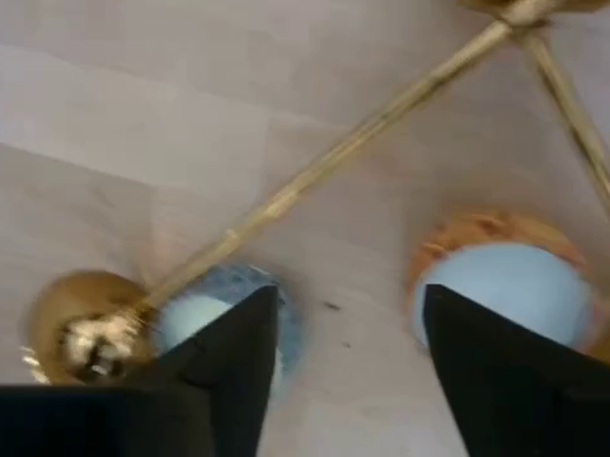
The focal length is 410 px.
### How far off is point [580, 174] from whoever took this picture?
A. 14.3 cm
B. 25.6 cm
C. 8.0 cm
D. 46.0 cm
A. 14.3 cm

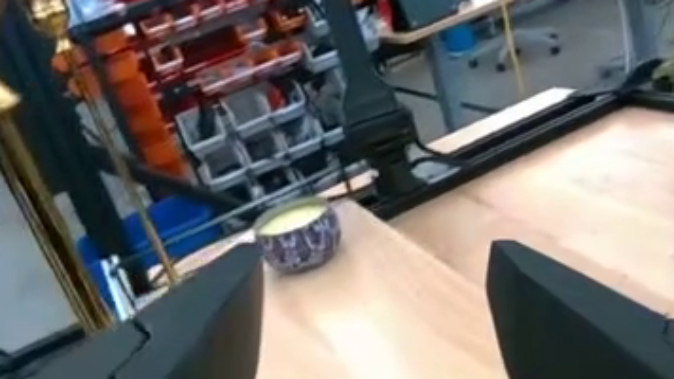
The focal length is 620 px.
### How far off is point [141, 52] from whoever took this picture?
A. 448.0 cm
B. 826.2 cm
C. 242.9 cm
C. 242.9 cm

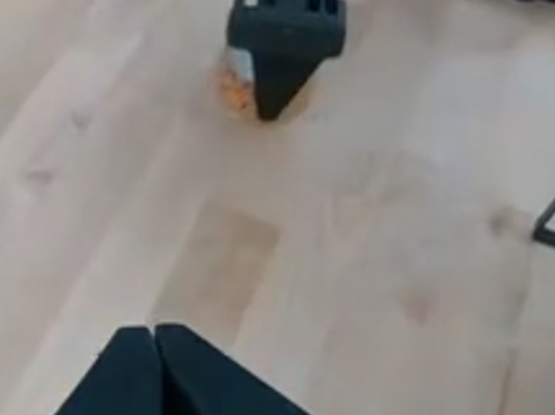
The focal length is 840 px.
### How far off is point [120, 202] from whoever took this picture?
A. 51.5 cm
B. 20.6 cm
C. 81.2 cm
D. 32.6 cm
A. 51.5 cm

